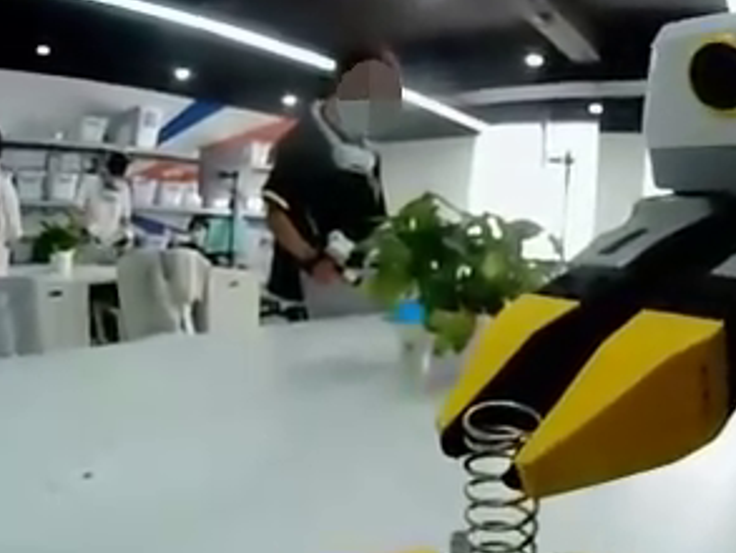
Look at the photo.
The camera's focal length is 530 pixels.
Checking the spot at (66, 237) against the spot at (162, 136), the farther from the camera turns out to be the spot at (162, 136).
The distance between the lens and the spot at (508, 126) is 5.82 metres.
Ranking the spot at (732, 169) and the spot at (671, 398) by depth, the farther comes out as the spot at (732, 169).
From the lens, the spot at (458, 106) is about 5.95 metres away.
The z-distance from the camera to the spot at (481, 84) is 5.56 metres.
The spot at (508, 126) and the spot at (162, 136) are 3.82 metres apart.
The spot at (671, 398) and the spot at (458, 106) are 6.27 metres apart.
